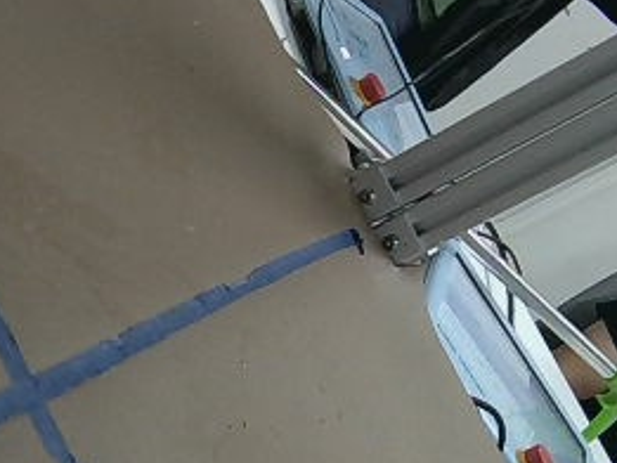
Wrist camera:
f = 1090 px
- What's the depth of the surface at (95, 442) in this frame? Tell me briefly.
- Approximately 0.357 m.
- How much distance separates the camera from the surface at (410, 272)? Answer in a sentence.
- It's about 0.710 m away.
- what depth is the surface at (476, 327) at
Answer in a sentence.
- The depth is 1.052 m.
- Report the depth value at the surface at (535, 454). Tell me briefly.
- Approximately 0.967 m.
- Quick check: how far is the surface at (476, 327) from the surface at (95, 442)? Tell me briefly.
- Around 0.733 m, point to point.
